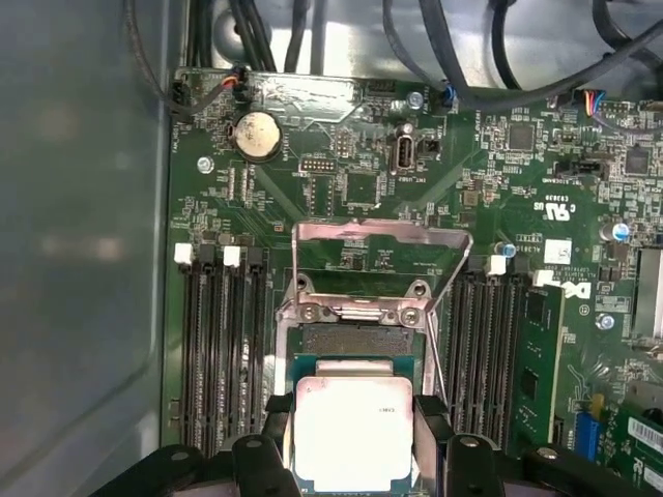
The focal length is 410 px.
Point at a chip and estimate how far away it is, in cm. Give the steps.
Location: (521, 134)
Endpoints: (521, 124), (521, 150)
Size in the image = 150 − 124 = 26 px
Real size ≈ 1.2 cm
Depth = focal length × real size ÷ size in the image = 410 × 1.2 ÷ 26 = 18.9 cm
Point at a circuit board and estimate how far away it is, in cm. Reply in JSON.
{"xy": [540, 181], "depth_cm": 19.5}
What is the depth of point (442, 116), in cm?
19.2
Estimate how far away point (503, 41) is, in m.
0.193
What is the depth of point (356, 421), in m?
0.143
